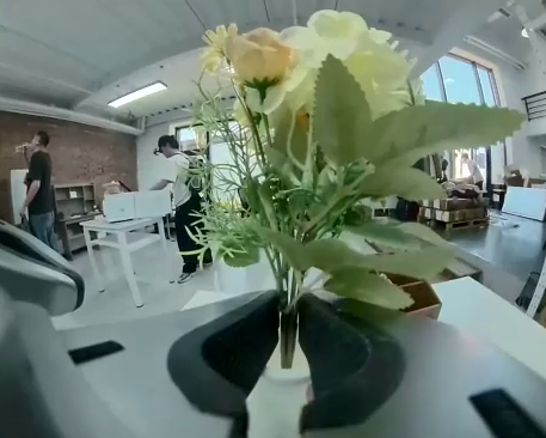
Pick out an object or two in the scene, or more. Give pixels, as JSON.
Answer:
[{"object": "small white vase", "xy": [287, 375]}]

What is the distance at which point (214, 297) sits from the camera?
45.9cm

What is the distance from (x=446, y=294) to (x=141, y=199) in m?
2.082

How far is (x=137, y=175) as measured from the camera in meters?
4.073

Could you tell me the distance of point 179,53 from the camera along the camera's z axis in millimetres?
1523

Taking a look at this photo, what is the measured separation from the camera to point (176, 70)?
6.703 ft

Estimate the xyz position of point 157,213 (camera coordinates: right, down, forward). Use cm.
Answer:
(-115.8, -3.9, 166.1)

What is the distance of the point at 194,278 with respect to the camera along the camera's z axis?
7.360ft

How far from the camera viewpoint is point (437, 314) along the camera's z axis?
226 mm

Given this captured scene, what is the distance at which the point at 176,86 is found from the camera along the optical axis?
2.543 metres

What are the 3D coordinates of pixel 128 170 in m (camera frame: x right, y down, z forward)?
(-3.649, -1.138, 3.823)

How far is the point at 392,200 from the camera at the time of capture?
304.8 centimetres
